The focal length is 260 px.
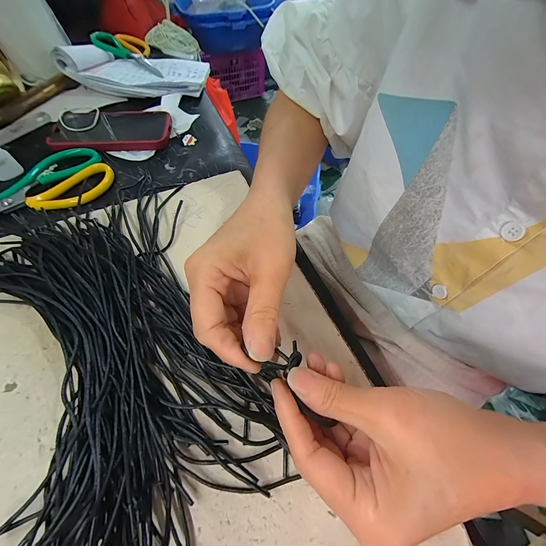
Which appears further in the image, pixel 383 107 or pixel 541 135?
pixel 383 107

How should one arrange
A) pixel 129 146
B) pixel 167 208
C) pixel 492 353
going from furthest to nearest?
pixel 129 146, pixel 167 208, pixel 492 353

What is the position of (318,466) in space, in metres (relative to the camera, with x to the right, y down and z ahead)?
(0.021, 0.090, 0.123)

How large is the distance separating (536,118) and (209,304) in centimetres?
20.8

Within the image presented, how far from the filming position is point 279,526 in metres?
0.169

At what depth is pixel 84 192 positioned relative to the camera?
340mm

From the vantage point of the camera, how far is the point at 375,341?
342 mm

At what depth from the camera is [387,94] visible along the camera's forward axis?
0.197m

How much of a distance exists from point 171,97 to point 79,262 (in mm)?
349

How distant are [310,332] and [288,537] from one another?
0.442ft

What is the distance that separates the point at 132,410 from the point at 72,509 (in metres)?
0.056

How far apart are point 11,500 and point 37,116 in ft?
1.568

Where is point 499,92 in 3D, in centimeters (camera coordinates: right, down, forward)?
(13.0, -10.4, 15.1)

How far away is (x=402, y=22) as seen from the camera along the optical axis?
0.192m

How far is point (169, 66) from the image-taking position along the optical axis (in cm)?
51.3

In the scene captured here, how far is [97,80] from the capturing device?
17.31 inches

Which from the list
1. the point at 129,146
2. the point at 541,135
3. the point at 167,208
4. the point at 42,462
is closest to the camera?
the point at 541,135

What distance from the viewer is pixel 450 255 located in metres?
0.211

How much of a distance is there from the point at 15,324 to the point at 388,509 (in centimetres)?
30.4

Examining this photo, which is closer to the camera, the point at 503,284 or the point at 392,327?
the point at 503,284

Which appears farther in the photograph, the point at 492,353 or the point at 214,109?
the point at 214,109

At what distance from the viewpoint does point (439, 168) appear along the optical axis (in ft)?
0.656

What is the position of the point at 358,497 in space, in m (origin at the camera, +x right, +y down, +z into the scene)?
(0.037, 0.097, 0.114)
